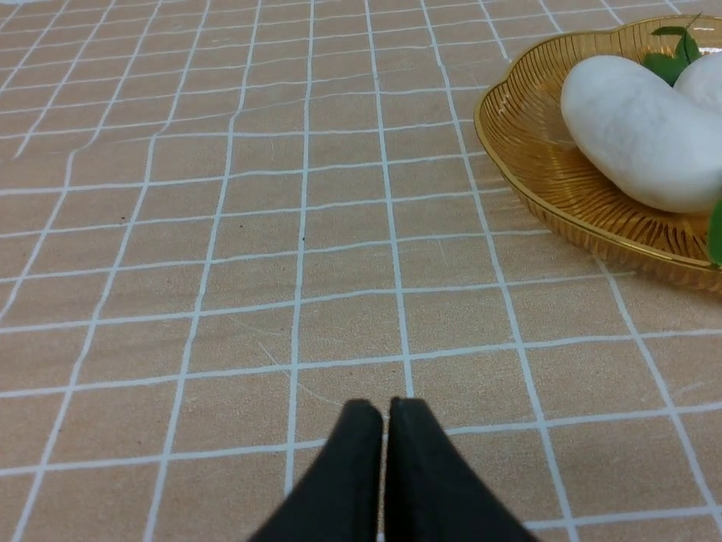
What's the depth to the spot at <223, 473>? approximately 25.2 cm
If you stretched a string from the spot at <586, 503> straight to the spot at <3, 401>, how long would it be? approximately 23.7 cm
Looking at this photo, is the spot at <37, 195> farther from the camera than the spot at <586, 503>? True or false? true
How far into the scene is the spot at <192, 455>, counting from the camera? approximately 26.0 cm
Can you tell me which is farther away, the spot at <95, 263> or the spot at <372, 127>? the spot at <372, 127>
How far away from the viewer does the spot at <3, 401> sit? approximately 29.0 cm
